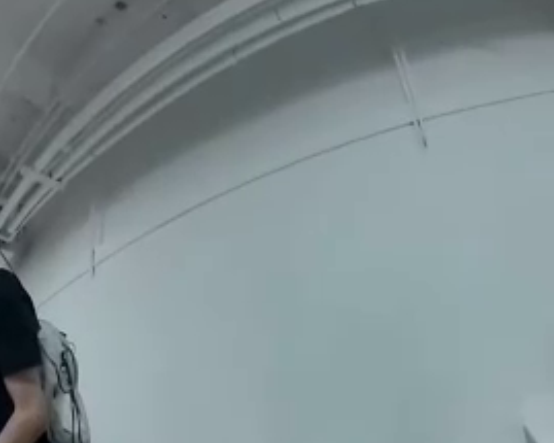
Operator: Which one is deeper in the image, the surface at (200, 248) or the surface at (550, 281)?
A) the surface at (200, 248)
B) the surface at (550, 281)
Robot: A)
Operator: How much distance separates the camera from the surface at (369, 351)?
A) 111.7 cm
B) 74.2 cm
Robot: A)
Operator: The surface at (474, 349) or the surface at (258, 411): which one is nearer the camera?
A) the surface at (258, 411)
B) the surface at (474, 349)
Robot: B)
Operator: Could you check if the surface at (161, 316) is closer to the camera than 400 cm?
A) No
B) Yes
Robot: B)
